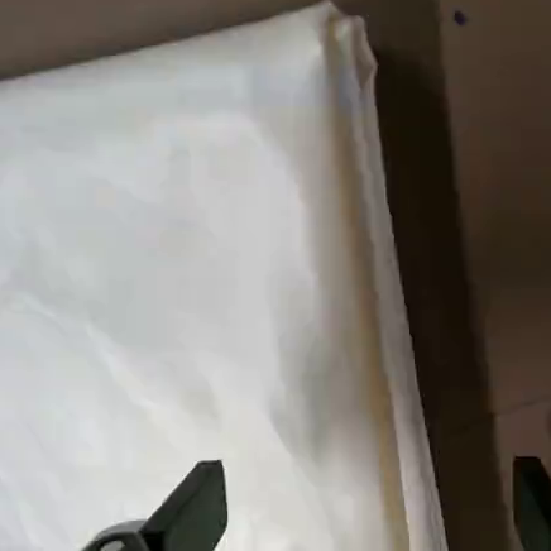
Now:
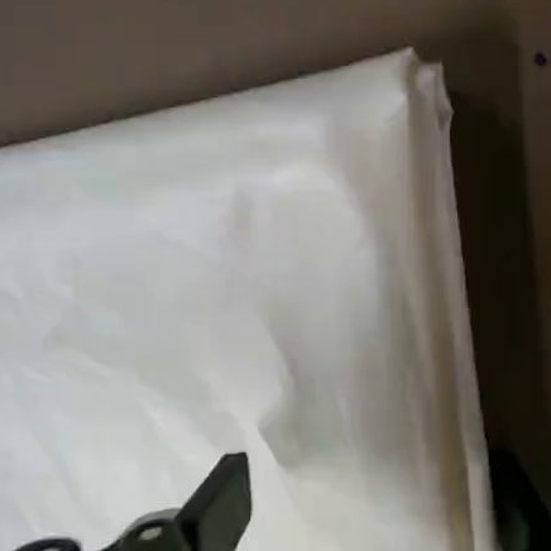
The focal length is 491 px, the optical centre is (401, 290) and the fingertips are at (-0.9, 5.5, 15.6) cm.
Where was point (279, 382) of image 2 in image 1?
[236, 339]
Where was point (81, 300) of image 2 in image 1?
[37, 248]
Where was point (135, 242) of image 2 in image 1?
[86, 191]
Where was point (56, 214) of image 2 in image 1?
[7, 162]
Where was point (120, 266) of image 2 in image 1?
[73, 214]
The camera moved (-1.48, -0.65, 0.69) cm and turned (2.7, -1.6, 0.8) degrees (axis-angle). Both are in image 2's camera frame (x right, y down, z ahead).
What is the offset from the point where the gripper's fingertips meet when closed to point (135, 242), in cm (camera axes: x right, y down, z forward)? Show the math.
Same point in image 1: (86, 191)
Lens distortion: small, but the point shifts too little to triangulate reliably
Estimated depth ≈ 14.1 cm
Right of the camera = (x − centre x) × depth ÷ focal length = (135 − 401) × 14.1 ÷ 491 = -7.6 cm
Down from the camera = (y − centre y) × depth ÷ focal length = (242 − 290) × 14.1 ÷ 491 = -1.4 cm
From the fingertips = (right, down, depth) − fingertips = (-7.6, -1.4, 14.1) − (-0.9, 5.5, 15.6) = (-6.7, -6.9, -1.5) cm
Is that point where the fingertips would close? no
